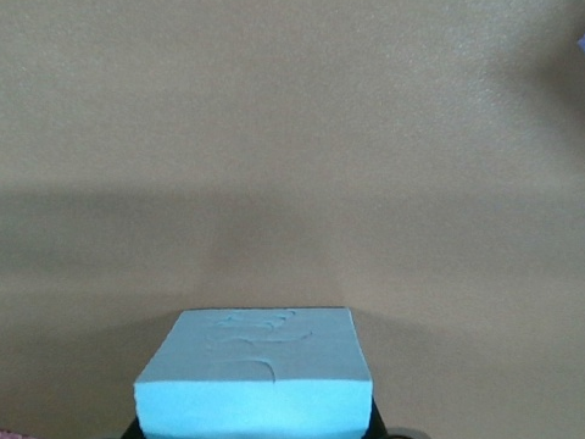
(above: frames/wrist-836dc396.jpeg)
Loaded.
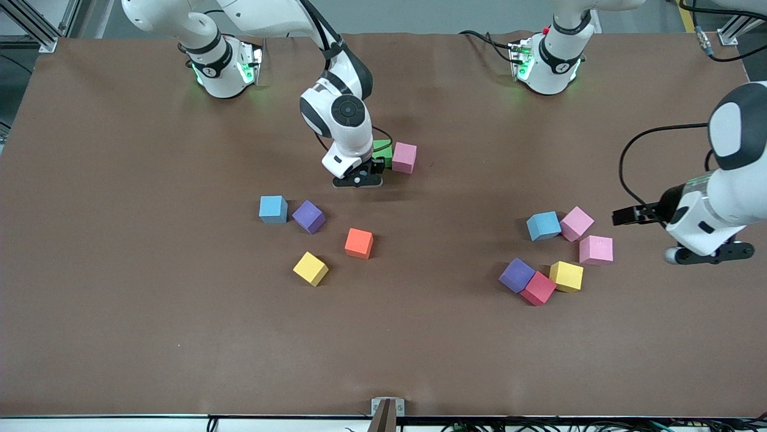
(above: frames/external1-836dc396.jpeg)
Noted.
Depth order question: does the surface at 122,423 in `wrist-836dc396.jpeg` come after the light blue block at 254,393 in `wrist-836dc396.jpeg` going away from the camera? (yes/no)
yes
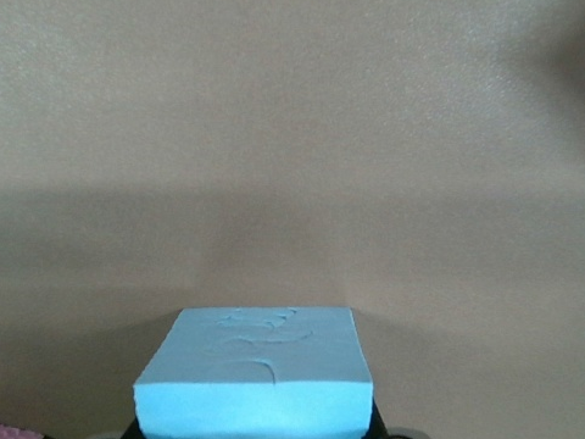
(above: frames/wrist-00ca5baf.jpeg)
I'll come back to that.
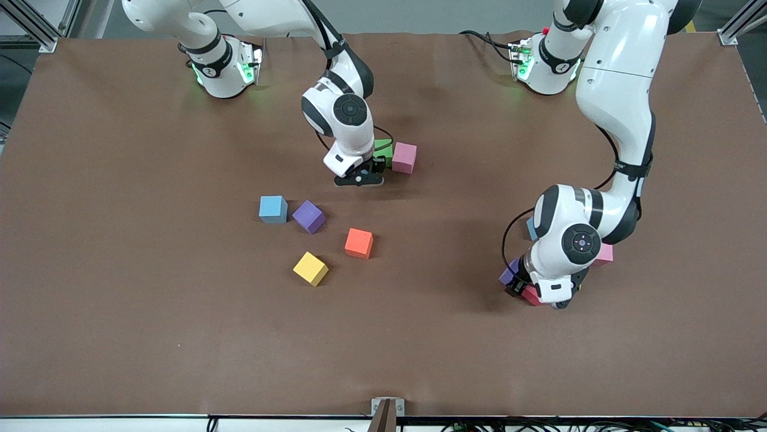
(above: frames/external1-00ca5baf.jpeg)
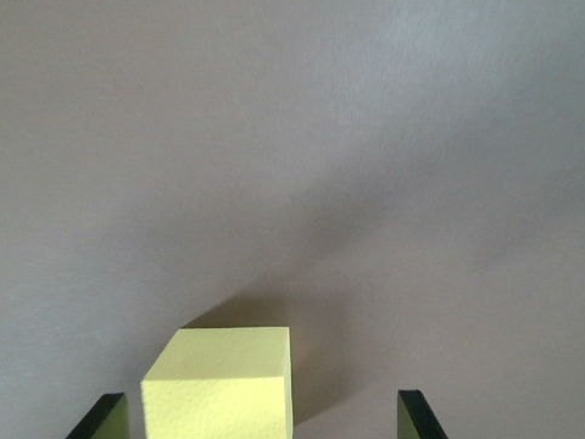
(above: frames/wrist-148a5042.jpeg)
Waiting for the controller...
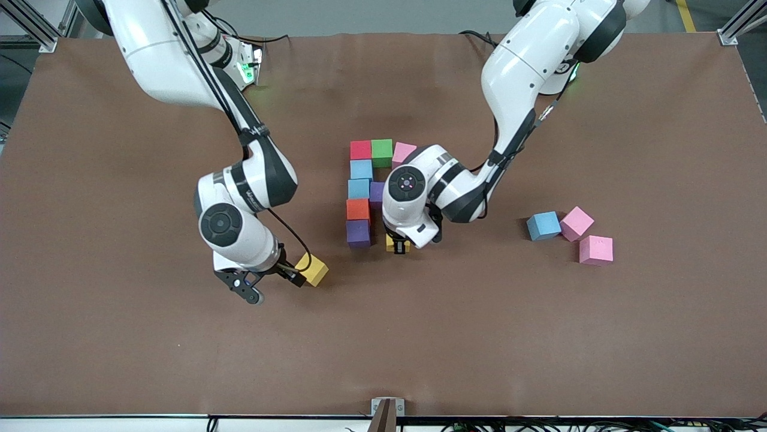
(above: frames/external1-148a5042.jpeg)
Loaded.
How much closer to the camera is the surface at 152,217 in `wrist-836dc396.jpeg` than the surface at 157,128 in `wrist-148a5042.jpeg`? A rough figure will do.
7 cm
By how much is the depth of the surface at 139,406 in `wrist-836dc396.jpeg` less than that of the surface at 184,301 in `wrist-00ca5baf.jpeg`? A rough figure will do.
6 cm
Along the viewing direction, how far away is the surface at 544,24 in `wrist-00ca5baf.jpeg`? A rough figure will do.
16 cm
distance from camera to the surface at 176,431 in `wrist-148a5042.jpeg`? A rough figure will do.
20 cm
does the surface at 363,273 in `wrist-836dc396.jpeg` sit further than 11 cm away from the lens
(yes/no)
yes
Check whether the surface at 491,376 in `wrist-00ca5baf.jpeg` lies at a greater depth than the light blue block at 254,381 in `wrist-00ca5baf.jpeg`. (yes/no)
yes
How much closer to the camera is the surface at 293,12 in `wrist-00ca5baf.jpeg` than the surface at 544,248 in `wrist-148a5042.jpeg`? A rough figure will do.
9 cm
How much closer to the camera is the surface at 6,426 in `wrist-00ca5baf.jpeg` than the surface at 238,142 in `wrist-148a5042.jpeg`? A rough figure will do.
6 cm
